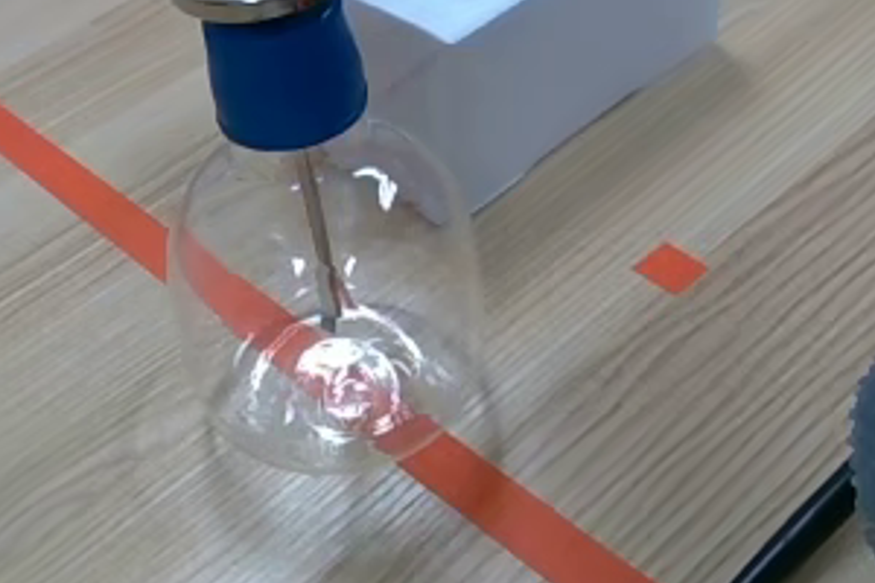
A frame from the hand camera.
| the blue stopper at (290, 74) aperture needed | 3.7 centimeters |
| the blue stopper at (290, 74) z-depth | 27.9 centimeters |
